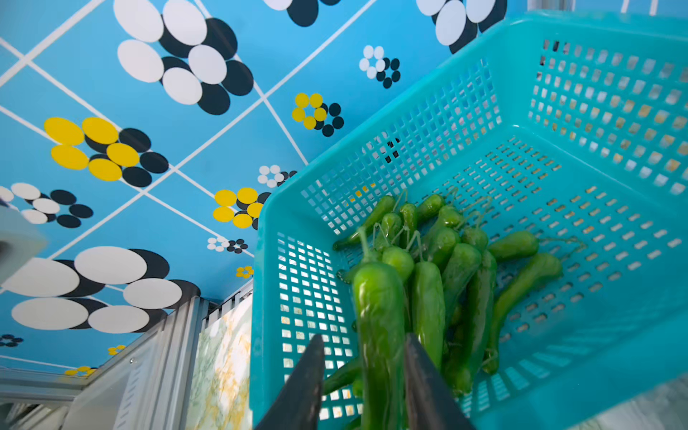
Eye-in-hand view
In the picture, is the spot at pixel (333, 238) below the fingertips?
No.
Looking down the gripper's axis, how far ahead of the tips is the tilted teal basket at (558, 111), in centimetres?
20.8cm.
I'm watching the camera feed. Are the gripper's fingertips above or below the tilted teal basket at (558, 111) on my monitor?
Below.
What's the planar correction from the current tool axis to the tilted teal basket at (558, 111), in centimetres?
21.1cm to the right, 6.2cm up.
